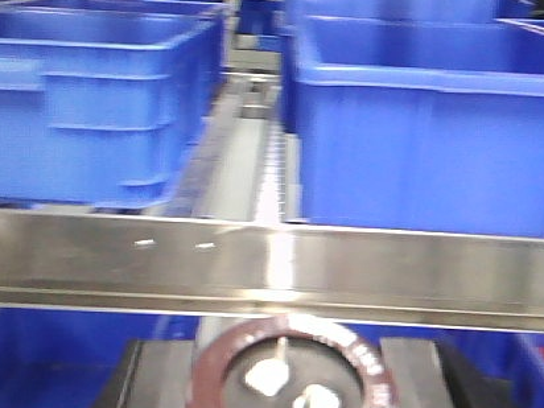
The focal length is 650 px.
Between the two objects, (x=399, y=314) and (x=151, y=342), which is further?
(x=399, y=314)

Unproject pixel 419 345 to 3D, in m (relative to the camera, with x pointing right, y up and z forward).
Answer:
(0.025, -0.024, 0.109)

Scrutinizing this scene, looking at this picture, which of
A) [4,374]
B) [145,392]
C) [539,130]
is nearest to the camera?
[145,392]

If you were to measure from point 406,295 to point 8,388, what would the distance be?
0.975m

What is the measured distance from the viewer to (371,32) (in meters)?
1.023

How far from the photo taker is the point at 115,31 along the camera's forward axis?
105.1 cm

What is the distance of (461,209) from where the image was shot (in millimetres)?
614

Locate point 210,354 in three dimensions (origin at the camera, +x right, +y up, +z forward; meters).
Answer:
(-0.009, -0.023, 0.099)

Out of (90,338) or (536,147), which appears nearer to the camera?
(536,147)

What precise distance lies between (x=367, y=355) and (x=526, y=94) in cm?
50.4

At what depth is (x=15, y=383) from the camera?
4.315 ft

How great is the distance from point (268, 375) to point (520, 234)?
1.929 ft

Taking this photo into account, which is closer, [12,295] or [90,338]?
[12,295]

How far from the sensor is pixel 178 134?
0.810 meters

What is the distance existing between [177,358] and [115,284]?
519 millimetres

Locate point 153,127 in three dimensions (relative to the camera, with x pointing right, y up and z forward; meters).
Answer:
(-0.119, 0.077, 0.662)

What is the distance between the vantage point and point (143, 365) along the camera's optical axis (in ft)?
0.335

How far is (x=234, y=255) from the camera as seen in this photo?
0.610 meters

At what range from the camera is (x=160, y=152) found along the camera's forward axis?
697mm

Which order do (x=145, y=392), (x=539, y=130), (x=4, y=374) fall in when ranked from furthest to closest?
(x=4, y=374)
(x=539, y=130)
(x=145, y=392)

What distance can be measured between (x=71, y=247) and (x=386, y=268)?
28.8 cm

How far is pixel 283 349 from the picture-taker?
0.325 feet
